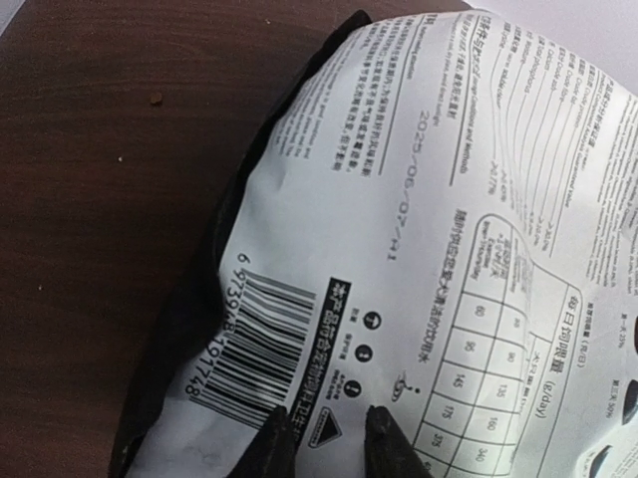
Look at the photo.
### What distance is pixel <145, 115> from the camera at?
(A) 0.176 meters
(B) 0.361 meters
(A) 0.176 meters

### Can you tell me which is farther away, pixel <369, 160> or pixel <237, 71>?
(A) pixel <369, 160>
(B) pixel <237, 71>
(B) pixel <237, 71>

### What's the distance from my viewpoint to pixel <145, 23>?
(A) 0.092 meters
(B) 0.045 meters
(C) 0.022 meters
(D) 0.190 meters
(D) 0.190 meters

